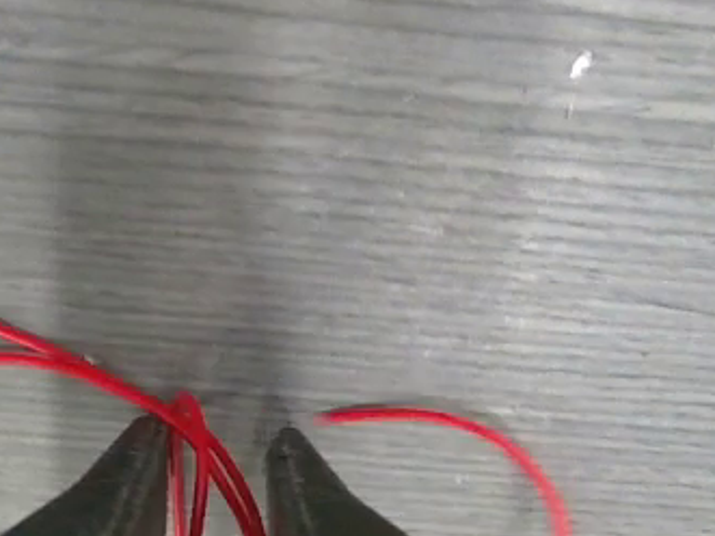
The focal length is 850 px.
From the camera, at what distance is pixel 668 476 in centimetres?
16.0

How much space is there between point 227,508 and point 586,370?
68 millimetres

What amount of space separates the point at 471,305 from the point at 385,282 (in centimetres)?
1.5

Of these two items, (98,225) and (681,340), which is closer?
(98,225)

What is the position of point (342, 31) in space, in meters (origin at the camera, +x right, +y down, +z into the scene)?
(-0.003, -0.035, 0.130)

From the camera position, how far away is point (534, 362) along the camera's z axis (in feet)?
0.492

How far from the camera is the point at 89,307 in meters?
0.136

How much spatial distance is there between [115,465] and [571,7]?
9.5 centimetres

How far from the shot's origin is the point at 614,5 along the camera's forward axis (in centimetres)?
13.5

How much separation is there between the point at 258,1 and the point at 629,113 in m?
0.060

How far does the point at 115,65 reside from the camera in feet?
0.415

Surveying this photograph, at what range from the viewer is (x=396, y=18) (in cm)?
13.1

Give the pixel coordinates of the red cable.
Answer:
(1,357)

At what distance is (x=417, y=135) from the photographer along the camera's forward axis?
0.136 metres

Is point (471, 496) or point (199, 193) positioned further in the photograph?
point (471, 496)

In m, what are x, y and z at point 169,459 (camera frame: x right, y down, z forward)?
(-0.033, 0.033, 0.143)

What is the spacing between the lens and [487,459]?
0.154 m
